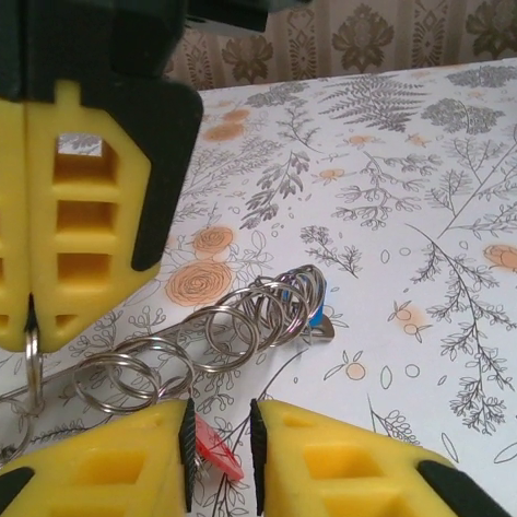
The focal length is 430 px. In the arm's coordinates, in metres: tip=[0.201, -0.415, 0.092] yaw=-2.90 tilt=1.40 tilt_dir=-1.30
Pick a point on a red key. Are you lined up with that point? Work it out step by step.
Red key: at (224, 461)
Spot straight below the gripper: (225, 418)
Gap right in the image ~ -0.012 m
Gap up in the image ~ 0.025 m (as if seen from straight overhead; perspective puts the point's pixel below the landing spot)
Image right, in the arm's axes = (cos(yaw), sin(yaw)) = (cos(-2.90), sin(-2.90)) = (-0.971, -0.239)
Image up, in the arm's axes = (-sin(yaw), cos(yaw)) = (0.239, -0.971)
Move = gap right * image right + gap up * image up = -0.012 * (-0.971, -0.239) + 0.025 * (0.239, -0.971) = (0.018, -0.021) m
Target = tip + move = (0.201, -0.415) + (0.018, -0.021) = (0.219, -0.436) m
Length of the move = sqrt(0.018**2 + (-0.021)**2) = 0.028 m
Lined up (within 0.02 m)? 0.028 >= 0.02, so no
